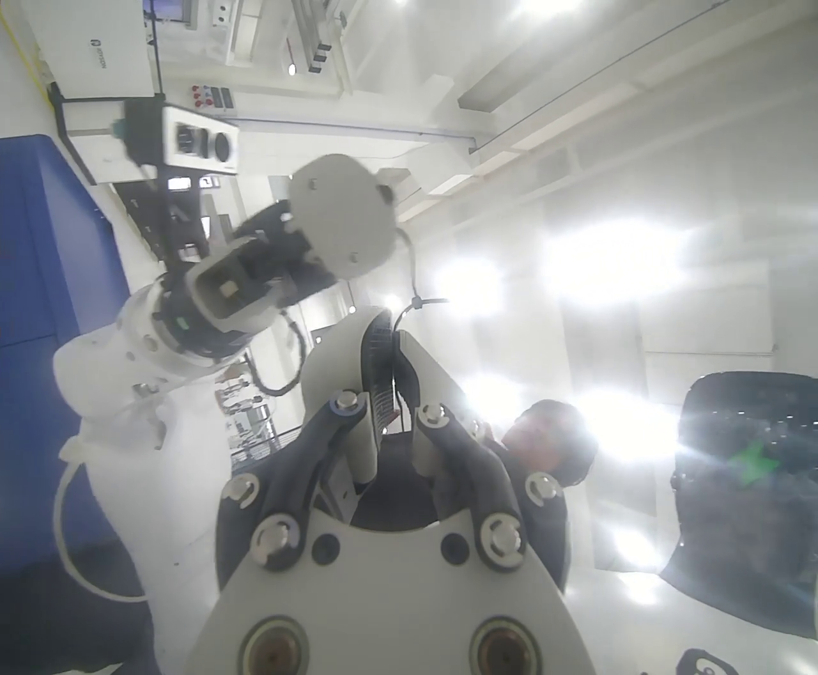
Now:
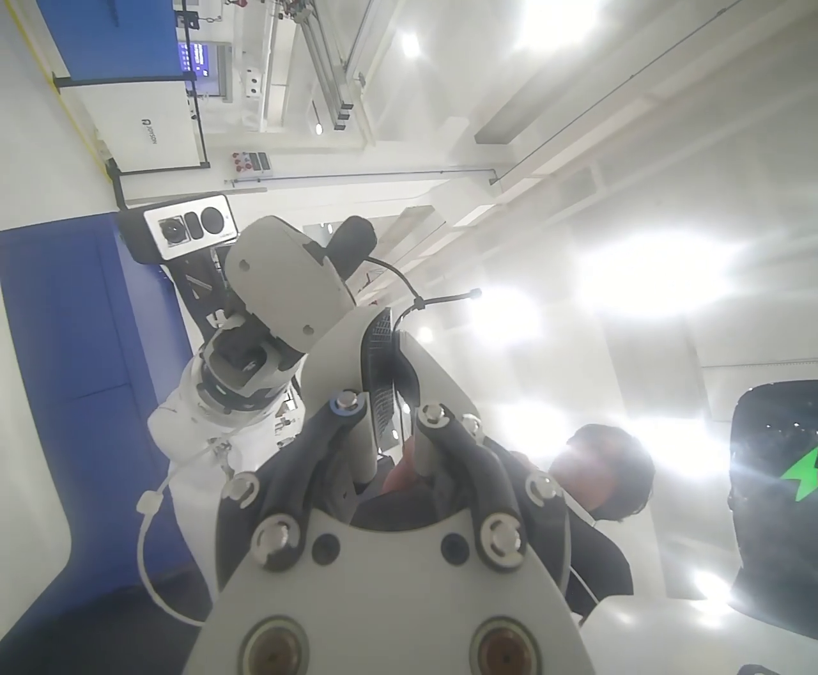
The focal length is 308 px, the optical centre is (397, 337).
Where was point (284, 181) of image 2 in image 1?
[250, 123]
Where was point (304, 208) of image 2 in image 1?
[271, 156]
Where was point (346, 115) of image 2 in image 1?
[323, 57]
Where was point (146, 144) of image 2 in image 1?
[94, 68]
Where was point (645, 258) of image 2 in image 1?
[608, 245]
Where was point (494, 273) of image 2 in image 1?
[465, 246]
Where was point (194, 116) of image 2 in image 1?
[151, 41]
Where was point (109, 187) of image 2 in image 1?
[50, 115]
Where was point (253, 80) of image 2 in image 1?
[221, 8]
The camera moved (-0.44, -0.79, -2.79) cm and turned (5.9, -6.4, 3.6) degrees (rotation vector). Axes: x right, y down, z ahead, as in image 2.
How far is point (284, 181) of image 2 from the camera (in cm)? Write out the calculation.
Match in image 1: (250, 123)
Lens distortion: too large to triangulate
Estimated depth ≈ 439.3 cm
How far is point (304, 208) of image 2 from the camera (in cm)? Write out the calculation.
Match in image 1: (271, 156)
Lens distortion: small
Without the rotation = (271, 156) rotated by (-5.9, 6.4, -3.6) degrees = (306, 209)
Disparity in x = 306 - 304 = 2 px, too small to triangulate
Estimated depth ≈ 513.0 cm
